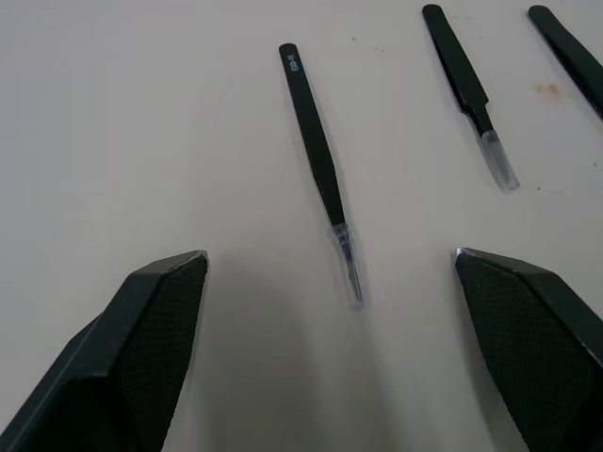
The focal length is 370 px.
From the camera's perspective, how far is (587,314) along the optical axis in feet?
0.208

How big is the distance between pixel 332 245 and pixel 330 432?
0.164 ft

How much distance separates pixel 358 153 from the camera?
12.9cm

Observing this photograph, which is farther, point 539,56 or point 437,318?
point 539,56

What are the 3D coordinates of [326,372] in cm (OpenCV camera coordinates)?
(0.7, 3.8, 9.7)

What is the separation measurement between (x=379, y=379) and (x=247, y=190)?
0.071 metres

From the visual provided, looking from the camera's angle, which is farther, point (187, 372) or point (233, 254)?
point (233, 254)

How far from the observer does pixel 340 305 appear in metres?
0.104

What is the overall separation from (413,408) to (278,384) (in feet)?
0.112

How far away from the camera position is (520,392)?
0.073 m

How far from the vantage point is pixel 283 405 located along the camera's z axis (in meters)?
0.093

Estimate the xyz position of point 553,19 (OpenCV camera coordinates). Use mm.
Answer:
(107, -87, 155)

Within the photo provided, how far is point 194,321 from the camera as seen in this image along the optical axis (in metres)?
0.094

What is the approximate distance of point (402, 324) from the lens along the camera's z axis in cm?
10.1

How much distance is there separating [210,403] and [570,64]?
17.3cm

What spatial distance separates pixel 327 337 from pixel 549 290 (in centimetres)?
5.4

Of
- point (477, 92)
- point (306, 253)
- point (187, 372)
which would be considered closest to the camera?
point (187, 372)

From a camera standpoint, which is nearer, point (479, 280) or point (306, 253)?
point (479, 280)

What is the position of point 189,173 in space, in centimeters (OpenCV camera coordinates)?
(-3.9, -1.8, 13.1)

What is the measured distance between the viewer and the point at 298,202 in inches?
4.75

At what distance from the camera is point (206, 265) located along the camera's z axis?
4.20 inches

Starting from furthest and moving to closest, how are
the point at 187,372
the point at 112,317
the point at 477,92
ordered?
the point at 477,92 > the point at 187,372 > the point at 112,317

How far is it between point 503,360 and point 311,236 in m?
0.059
